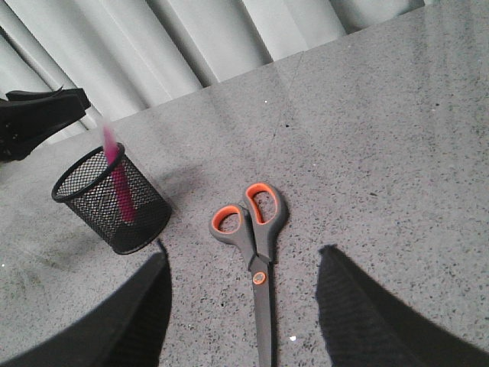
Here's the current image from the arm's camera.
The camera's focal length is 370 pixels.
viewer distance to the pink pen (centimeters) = 42.2
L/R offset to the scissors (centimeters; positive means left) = -0.9
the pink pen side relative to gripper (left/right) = left
